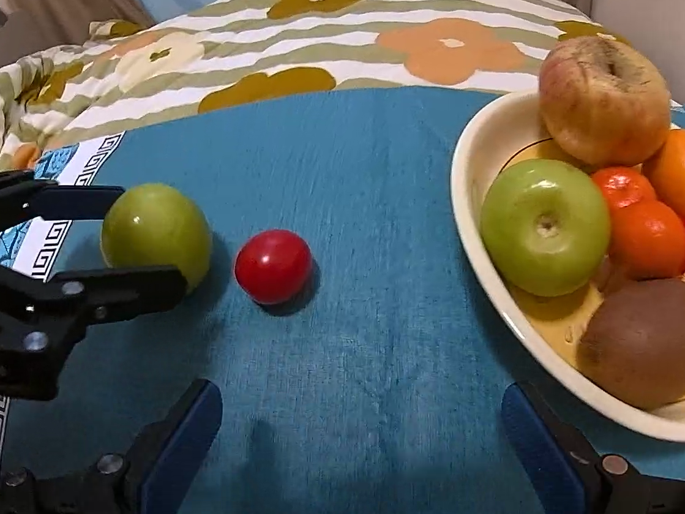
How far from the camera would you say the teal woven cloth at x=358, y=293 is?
16.2 centimeters

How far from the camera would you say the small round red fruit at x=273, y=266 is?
14.7 centimeters

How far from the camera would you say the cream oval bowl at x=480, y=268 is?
12.3 centimeters

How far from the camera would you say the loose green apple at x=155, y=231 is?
13.7 centimeters

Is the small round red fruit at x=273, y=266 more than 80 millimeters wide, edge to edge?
no

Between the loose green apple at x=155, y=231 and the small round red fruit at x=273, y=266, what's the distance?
5.2 centimeters

